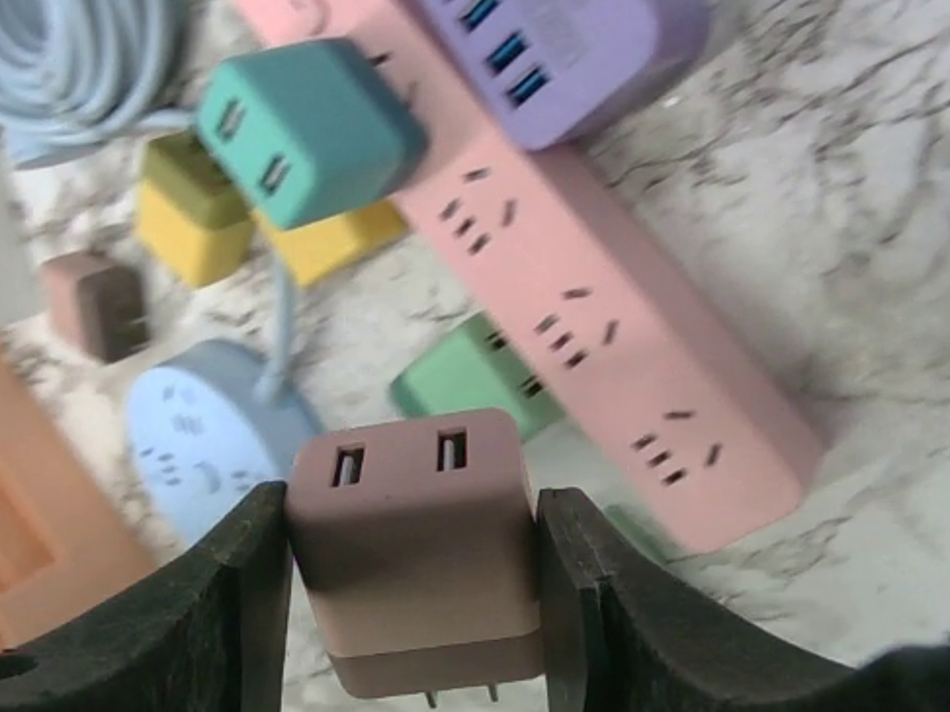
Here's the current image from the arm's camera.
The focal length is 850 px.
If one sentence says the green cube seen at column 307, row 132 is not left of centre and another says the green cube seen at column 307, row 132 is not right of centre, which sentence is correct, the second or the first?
the second
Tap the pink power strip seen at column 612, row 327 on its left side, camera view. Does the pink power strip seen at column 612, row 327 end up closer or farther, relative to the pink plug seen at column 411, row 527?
farther
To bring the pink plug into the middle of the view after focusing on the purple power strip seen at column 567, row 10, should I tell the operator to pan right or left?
left
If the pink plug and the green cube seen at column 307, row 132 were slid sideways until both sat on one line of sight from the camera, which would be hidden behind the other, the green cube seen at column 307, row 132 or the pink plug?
the green cube
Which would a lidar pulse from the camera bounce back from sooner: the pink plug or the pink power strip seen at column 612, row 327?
the pink plug
